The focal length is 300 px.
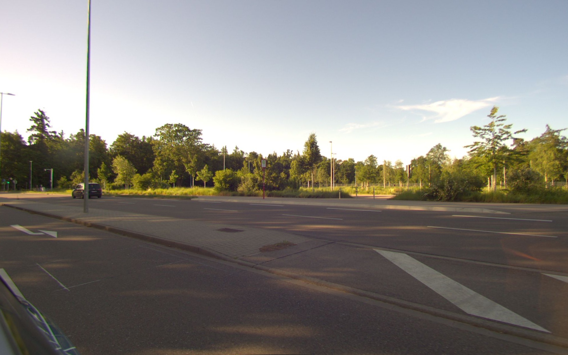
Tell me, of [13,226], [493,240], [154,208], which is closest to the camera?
[493,240]

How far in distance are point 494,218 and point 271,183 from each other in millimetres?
23617

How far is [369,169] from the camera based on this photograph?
4586 centimetres

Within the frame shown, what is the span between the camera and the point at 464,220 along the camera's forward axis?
10735 mm

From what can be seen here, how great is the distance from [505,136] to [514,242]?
16.7 m

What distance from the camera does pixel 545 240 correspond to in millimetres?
6871

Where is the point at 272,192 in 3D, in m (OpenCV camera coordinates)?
(-0.86, 1.72, 33.01)

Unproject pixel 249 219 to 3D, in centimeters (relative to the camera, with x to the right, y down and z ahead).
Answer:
(-124, 169, 1203)

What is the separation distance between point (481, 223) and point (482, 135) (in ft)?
43.7

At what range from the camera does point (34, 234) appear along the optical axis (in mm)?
9199

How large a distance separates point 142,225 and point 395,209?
11761mm

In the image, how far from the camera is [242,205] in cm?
1945

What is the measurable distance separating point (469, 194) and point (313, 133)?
14.4 meters

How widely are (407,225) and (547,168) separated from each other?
1894 inches

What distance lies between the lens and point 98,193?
3122 centimetres

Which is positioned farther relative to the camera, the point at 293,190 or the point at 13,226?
the point at 293,190

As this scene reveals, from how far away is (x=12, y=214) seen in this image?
1692 centimetres

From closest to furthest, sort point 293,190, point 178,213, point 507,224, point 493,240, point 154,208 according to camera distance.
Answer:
point 493,240 → point 507,224 → point 178,213 → point 154,208 → point 293,190

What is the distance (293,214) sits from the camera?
44.2 feet

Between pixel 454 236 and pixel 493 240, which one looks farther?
pixel 454 236

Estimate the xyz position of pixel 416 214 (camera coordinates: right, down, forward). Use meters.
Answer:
(5.88, 1.58, 12.69)

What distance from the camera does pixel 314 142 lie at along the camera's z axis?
29.3m
